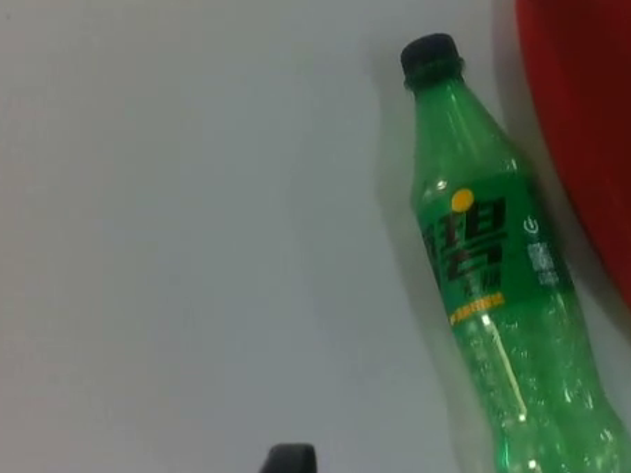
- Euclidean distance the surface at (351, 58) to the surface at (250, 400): 19 centimeters
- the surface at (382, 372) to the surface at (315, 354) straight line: 3 centimeters
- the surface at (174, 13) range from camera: 46 centimeters
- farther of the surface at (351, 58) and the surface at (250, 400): the surface at (351, 58)
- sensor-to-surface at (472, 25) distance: 48 centimeters
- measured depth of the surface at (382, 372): 41 centimeters
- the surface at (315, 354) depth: 41 centimeters
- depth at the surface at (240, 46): 46 centimeters
